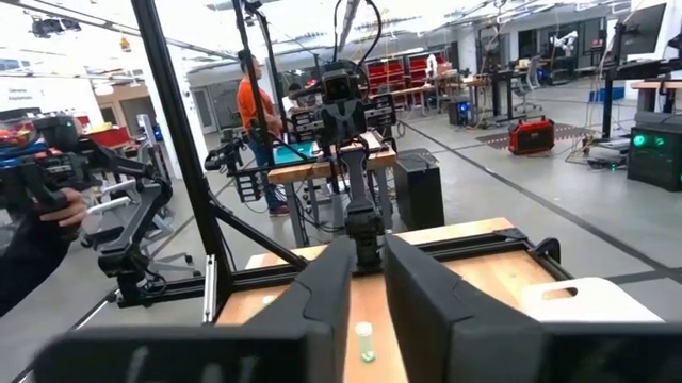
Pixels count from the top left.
Which has more distance from the camera: point <144, 84> or point <80, 18>?
point <144, 84>

So how far away from us is point <629, 28> in this picture? Roughly is fine.
approximately 2.6 m

Next, the distance between point <75, 27> and point <80, 18>. Roughly is fine.
approximately 0.3 m

Let me check the distance from point <144, 84> to point <134, 94>. Roughly is fine.
approximately 0.2 m

